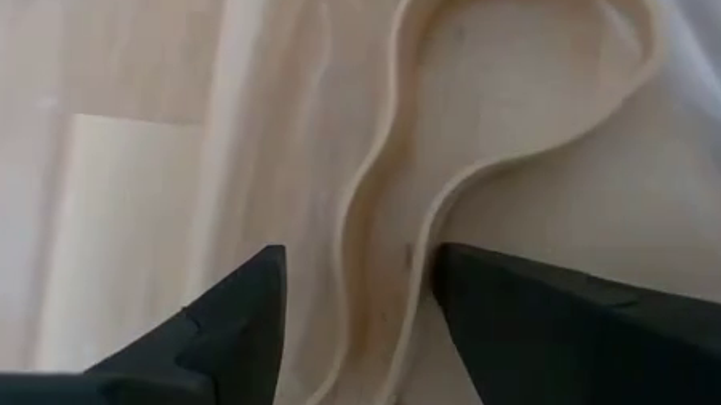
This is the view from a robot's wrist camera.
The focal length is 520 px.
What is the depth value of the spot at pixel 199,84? 13 centimetres.
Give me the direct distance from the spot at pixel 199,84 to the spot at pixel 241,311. That's roughly 7 centimetres.
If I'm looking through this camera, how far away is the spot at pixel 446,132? Roughly 11 centimetres.
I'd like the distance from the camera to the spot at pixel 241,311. Its depth is about 7 centimetres.
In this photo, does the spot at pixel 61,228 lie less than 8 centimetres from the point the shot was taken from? No.
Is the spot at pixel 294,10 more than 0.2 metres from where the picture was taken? No.
